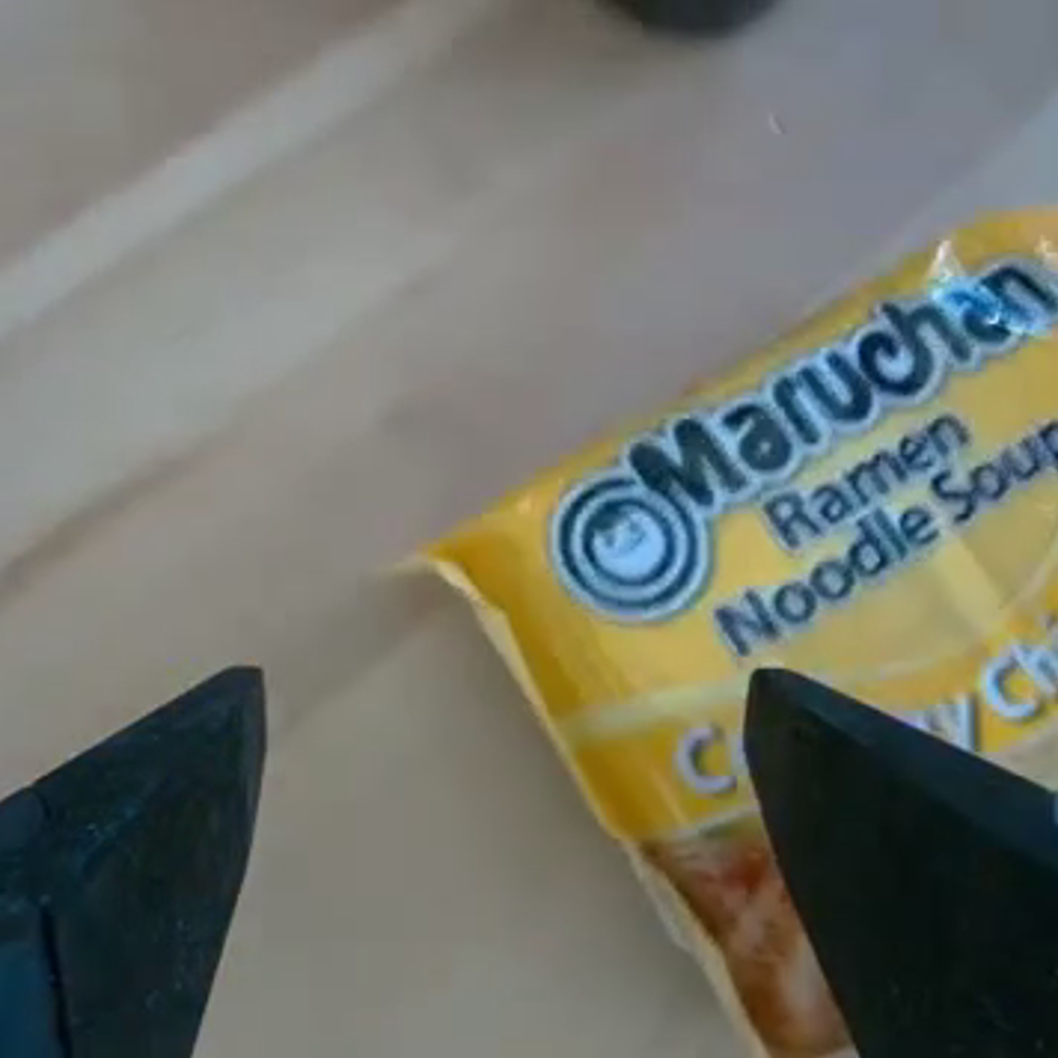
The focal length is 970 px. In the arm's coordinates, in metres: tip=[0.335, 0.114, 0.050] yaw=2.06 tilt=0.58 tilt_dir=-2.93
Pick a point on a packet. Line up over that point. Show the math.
Packet: pixel (961, 512)
Going straight down, the gripper lands at: (409, 714)
Gap right in the picture ≈ 0.086 m
Gap up in the picture ≈ 0.031 m
Picture right, in the arm's axes = (cos(yaw), sin(yaw)) = (cos(2.06), sin(2.06)) = (-0.470, 0.883)
Picture up, in the arm's axes = (-sin(yaw), cos(yaw)) = (-0.883, -0.470)
Move = gap right × picture right + gap up × picture up = 0.086 × (-0.470, 0.883) + 0.031 × (-0.883, -0.470) = (-0.068, 0.061) m
New position = tip + move = (0.335, 0.114) + (-0.068, 0.061) = (0.267, 0.175) m
Length of the move = √((-0.068)² + 0.061²) = 0.091 m
Lined up before moving (within 0.02 m)? 0.091 ≥ 0.02, so no
